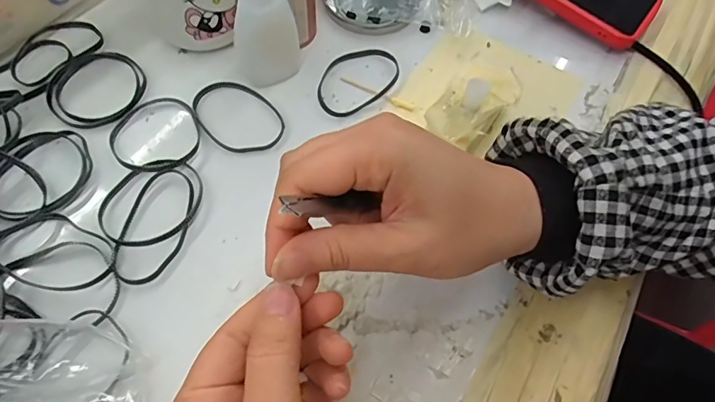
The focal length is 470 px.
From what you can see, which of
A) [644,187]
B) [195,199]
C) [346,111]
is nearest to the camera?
[644,187]

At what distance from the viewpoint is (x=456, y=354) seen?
0.857 feet

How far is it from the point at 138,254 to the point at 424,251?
6.83 inches

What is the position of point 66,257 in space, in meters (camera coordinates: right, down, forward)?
(-0.168, 0.032, 0.273)

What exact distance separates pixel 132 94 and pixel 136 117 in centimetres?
1.6

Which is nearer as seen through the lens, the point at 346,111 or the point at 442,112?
the point at 442,112

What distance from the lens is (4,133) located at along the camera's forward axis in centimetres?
31.1

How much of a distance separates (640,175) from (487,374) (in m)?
0.13

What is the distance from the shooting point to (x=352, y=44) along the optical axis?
0.37 meters

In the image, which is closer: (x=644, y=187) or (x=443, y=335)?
(x=644, y=187)

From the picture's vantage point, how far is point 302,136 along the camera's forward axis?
0.32 meters

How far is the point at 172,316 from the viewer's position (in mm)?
263

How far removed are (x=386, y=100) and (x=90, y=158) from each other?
20.1cm

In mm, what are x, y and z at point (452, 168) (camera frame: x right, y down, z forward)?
(38, -13, 190)

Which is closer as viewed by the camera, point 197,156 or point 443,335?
point 443,335

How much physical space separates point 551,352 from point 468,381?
5.1 centimetres

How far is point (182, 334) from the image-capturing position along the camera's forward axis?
0.848 feet

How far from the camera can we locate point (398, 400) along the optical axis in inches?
9.76

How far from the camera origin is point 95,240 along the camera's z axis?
0.28 metres

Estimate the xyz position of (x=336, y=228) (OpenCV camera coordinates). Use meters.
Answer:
(-0.009, 0.012, 0.198)

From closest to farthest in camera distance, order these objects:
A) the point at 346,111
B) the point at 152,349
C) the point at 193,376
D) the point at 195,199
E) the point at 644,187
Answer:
1. the point at 193,376
2. the point at 644,187
3. the point at 152,349
4. the point at 195,199
5. the point at 346,111

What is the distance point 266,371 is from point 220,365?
31mm

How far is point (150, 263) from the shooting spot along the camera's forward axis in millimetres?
274
